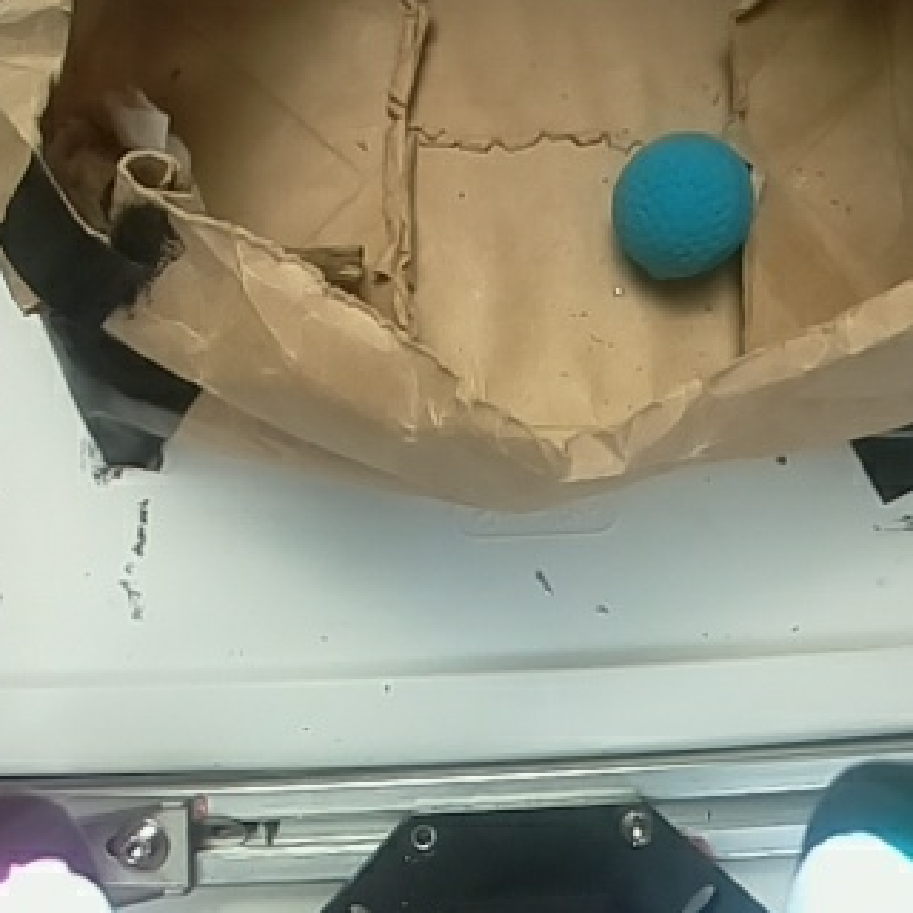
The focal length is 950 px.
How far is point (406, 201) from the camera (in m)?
0.28
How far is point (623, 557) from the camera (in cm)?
28.8
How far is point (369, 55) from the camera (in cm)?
29.1
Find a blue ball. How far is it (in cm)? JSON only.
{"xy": [683, 201], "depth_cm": 25.9}
